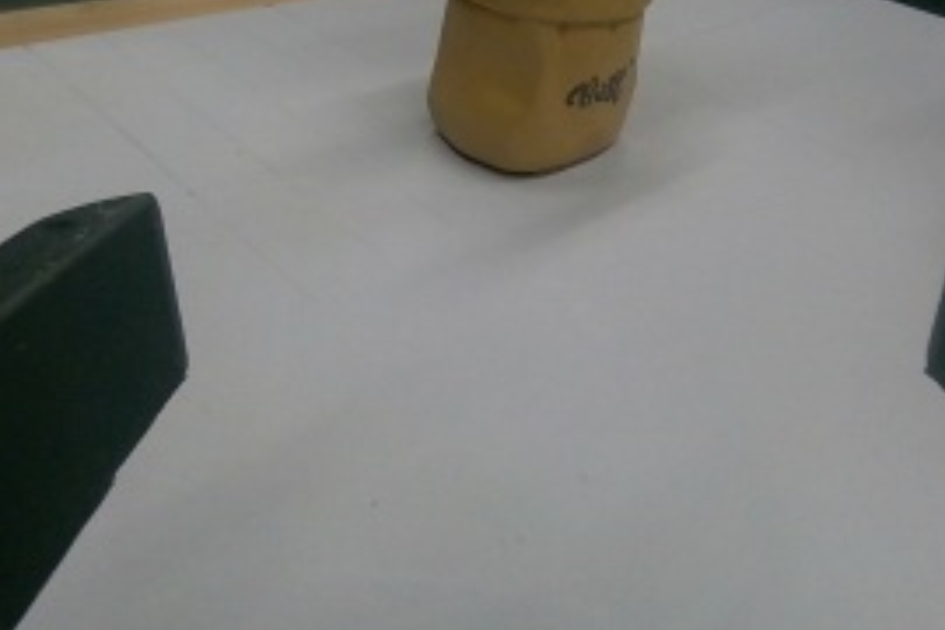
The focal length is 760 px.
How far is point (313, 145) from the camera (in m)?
0.295
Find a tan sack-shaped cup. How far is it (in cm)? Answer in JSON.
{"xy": [540, 36], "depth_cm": 26.2}
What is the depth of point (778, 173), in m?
0.322
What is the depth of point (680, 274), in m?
0.255
